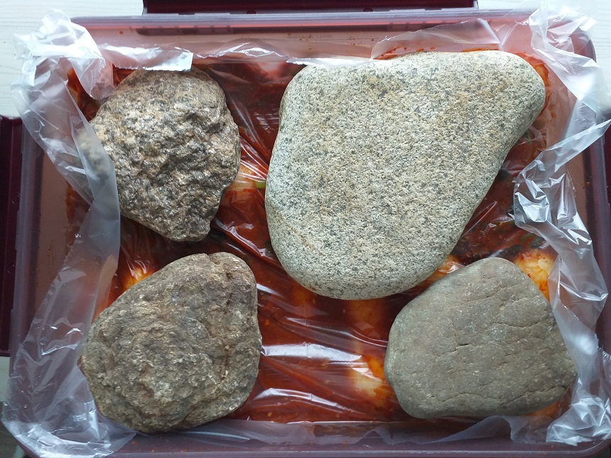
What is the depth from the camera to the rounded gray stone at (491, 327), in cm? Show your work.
Opposite edges: (384, 363), (574, 363)
True size across the line of sight ≈ 13.8 cm
Apparent size = 574 − 384 = 190 px
Focal length ≈ 460 px
Depth = focal length × true size / apparent size = 460 × 13.8 / 190 = 33.4 cm
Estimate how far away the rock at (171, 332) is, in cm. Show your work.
Opposite edges: (84, 344), (262, 344)
True size across the line of sight ≈ 12.8 cm
Apparent size = 262 − 84 = 178 px
Depth = focal length × true size / apparent size = 460 × 12.8 / 178 = 33.1 cm
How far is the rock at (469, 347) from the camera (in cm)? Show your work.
Opposite edges: (384, 364), (574, 364)
True size across the line of sight ≈ 13.7 cm
Apparent size = 574 − 384 = 190 px
Depth = focal length × true size / apparent size = 460 × 13.7 / 190 = 33.2 cm
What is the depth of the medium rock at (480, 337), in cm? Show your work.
Opposite edges: (384, 370), (576, 372)
True size across the line of sight ≈ 13.9 cm
Apparent size = √((576 − 384)² + (372 − 370)²) = 192 px
Depth = focal length × true size / apparent size = 460 × 13.9 / 192 = 33.3 cm
